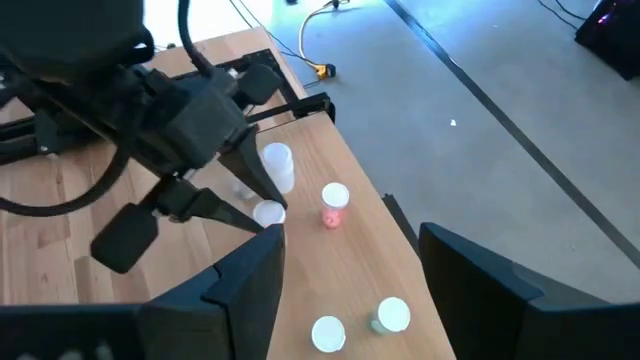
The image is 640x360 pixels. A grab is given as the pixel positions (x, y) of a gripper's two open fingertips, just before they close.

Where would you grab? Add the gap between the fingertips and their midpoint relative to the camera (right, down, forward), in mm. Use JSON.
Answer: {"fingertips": [[372, 293], [399, 345]], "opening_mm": 48, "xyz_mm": [52, 123, 287]}

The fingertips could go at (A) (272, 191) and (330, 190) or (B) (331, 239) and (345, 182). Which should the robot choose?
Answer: B

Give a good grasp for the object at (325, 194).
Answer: [[310, 204], [354, 213]]

